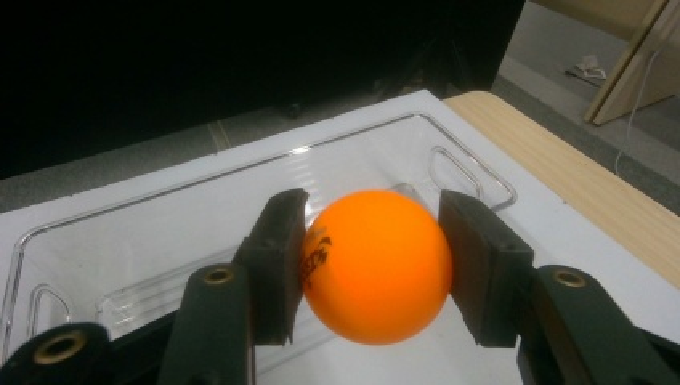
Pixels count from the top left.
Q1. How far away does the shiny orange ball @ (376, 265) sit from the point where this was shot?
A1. about 7.6 cm

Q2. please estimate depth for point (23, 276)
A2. about 17.2 cm

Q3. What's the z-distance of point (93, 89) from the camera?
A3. about 97.6 cm

